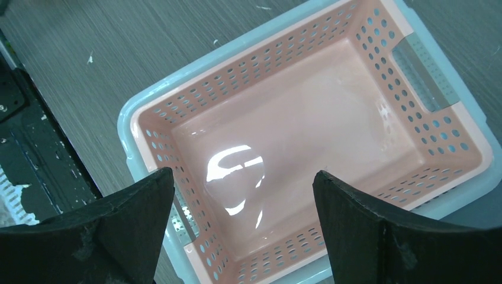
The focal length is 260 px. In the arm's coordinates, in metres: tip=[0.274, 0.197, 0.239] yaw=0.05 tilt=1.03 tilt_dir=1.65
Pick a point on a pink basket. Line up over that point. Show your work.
Pink basket: pixel (307, 106)
Where the gripper would land: (253, 181)
Error right in the image ≈ 0.073 m
Error up in the image ≈ 0.098 m
Image right, in the arm's axes = (cos(yaw), sin(yaw)) = (cos(0.05), sin(0.05)) = (0.999, 0.050)
Image up, in the arm's axes = (-sin(yaw), cos(yaw)) = (-0.050, 0.999)
Move = error right × image right + error up × image up = 0.073 × (0.999, 0.050) + 0.098 × (-0.050, 0.999) = (0.068, 0.102) m
New position = tip + move = (0.274, 0.197) + (0.068, 0.102) = (0.342, 0.299) m
Length of the move = √(0.068² + 0.102²) = 0.123 m
Already lined up (within 0.02 m)? 0.123 ≥ 0.02, so no
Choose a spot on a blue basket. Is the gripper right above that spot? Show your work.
Blue basket: pixel (314, 272)
Where the gripper would land: (253, 181)
Error right in the image ≈ 0.061 m
Error up in the image ≈ -0.089 m
Image right, in the arm's axes = (cos(yaw), sin(yaw)) = (cos(0.05), sin(0.05)) = (0.999, 0.050)
Image up, in the arm's axes = (-sin(yaw), cos(yaw)) = (-0.050, 0.999)
Move = error right × image right + error up × image up = 0.061 × (0.999, 0.050) + (-0.089) × (-0.050, 0.999) = (0.065, -0.086) m
New position = tip + move = (0.274, 0.197) + (0.065, -0.086) = (0.339, 0.111) m
Length of the move = √(0.065² + (-0.086)²) = 0.108 m
Lined up (within 0.02 m)? 0.108 ≥ 0.02, so no
